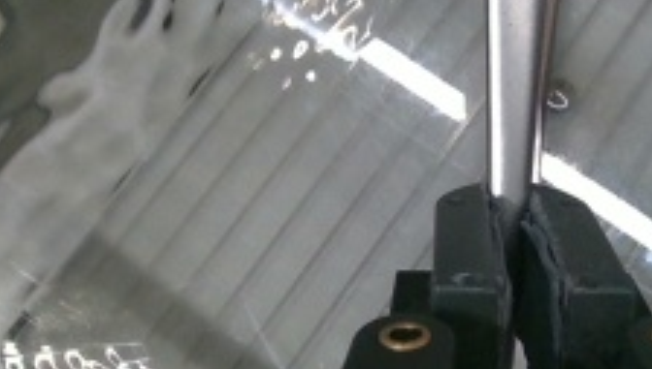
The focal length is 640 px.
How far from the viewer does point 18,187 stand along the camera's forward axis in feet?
0.440

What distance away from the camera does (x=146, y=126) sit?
15.6 cm

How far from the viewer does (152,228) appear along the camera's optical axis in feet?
0.526

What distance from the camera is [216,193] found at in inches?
6.24

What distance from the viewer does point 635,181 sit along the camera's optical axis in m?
0.140

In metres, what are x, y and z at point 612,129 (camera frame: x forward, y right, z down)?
(0.144, 0.069, -0.014)

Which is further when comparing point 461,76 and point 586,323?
point 461,76

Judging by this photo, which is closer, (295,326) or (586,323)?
(586,323)

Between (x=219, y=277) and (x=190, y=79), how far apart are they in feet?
0.156

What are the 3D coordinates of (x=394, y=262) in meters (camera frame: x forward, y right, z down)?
(0.147, 0.016, 0.018)

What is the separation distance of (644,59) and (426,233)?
7.0 centimetres

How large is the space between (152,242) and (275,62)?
0.052 metres

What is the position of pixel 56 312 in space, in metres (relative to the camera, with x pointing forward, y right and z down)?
(0.161, -0.062, 0.030)

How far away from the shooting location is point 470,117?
15.1 centimetres

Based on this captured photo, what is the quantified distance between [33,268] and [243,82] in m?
0.063

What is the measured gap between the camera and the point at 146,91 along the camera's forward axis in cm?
14.8

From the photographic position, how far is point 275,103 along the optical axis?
0.526ft

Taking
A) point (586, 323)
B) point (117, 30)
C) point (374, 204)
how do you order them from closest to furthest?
point (586, 323) < point (117, 30) < point (374, 204)

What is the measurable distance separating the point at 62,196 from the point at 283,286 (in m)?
0.051

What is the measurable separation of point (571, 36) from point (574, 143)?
0.092ft

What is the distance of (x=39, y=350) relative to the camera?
0.161 metres

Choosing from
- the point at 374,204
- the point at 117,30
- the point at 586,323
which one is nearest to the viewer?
the point at 586,323

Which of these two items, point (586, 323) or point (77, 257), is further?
point (77, 257)
